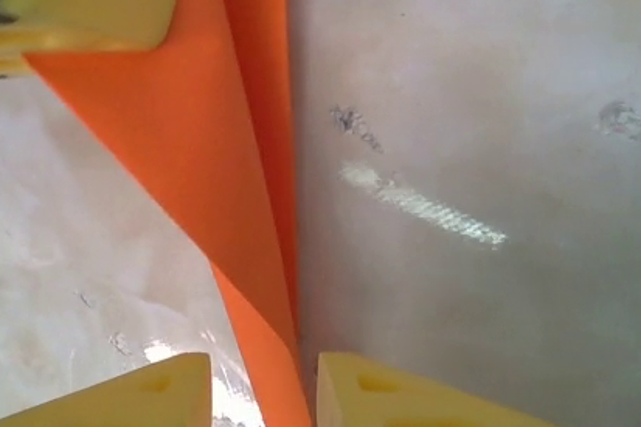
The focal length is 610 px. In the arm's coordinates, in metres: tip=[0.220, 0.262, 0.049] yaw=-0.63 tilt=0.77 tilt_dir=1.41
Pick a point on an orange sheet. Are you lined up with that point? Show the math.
Orange sheet: pixel (191, 114)
Spot straight below the gripper: (345, 353)
Error right in the picture ~ -0.017 m
Error up in the picture ~ 0.046 m
Picture right, in the arm's axes = (cos(yaw), sin(yaw)) = (cos(-0.63), sin(-0.63)) = (0.808, -0.589)
Picture up, in the arm's axes = (-sin(yaw), cos(yaw)) = (0.589, 0.808)
Move = error right * picture right + error up * picture up = -0.017 * (0.808, -0.589) + 0.046 * (0.589, 0.808) = (0.013, 0.047) m
Goal = tip + move = (0.220, 0.262) + (0.013, 0.047) = (0.233, 0.309) m
Length of the move = sqrt(0.013**2 + 0.047**2) = 0.049 m
Lined up (within 0.02 m)? 0.049 >= 0.02, so no
